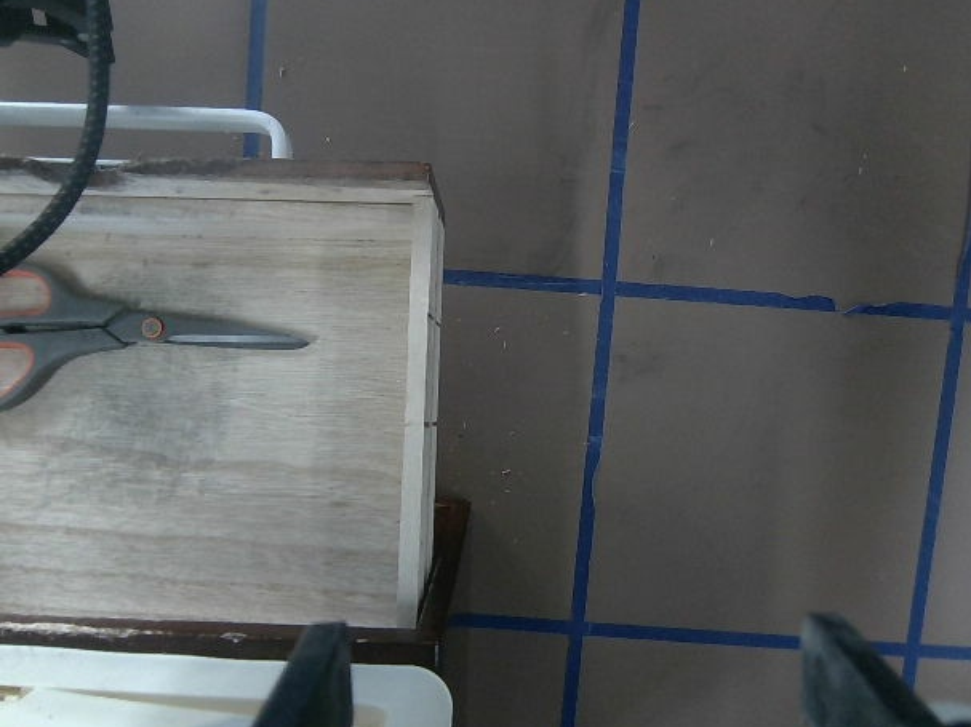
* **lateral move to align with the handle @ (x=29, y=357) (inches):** 11 to the left
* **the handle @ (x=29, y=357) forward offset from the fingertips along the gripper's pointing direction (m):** 0.23
